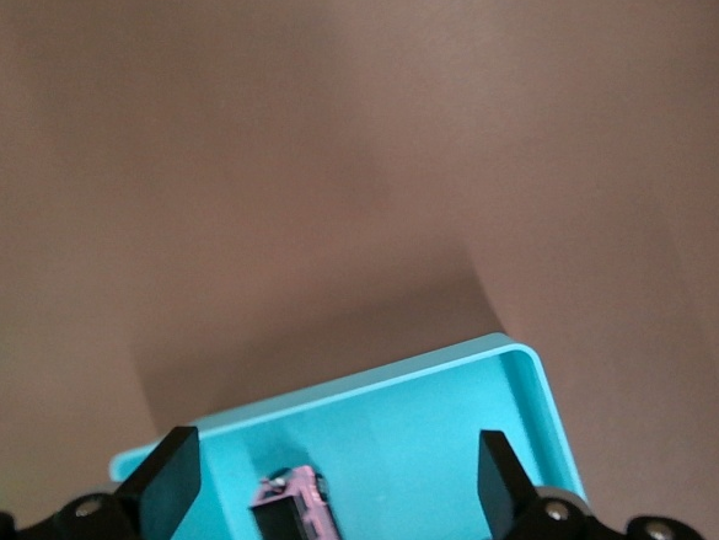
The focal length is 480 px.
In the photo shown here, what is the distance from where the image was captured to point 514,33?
37.1cm

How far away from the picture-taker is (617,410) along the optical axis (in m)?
0.372

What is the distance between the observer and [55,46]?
0.436 metres

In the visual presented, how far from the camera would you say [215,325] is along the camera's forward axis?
1.431ft

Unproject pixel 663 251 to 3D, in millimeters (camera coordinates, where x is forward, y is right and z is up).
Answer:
(360, 236, 14)

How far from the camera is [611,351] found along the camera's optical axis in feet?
1.211

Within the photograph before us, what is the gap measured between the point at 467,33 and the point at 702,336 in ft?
0.985

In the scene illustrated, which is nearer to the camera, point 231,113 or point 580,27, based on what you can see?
point 580,27

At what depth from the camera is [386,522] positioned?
1.321 ft

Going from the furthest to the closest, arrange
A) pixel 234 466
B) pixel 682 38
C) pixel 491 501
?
pixel 234 466
pixel 682 38
pixel 491 501

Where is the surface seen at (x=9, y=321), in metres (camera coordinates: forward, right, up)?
(0.468, -0.340, -0.050)

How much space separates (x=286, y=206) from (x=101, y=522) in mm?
327

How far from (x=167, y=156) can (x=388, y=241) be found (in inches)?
8.40

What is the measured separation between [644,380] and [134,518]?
0.376 meters

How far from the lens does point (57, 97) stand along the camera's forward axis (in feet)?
1.442

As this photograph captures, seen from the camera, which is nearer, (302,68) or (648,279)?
(648,279)

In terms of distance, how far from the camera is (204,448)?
16.76 inches

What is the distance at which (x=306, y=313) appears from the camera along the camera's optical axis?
1.372 ft

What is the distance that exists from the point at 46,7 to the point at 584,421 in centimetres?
59.1

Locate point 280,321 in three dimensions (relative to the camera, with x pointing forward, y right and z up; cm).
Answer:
(42.4, -6.9, -4.6)

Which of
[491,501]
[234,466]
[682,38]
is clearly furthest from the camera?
[234,466]

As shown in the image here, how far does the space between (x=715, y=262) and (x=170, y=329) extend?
46.3 cm

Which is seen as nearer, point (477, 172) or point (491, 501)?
point (491, 501)
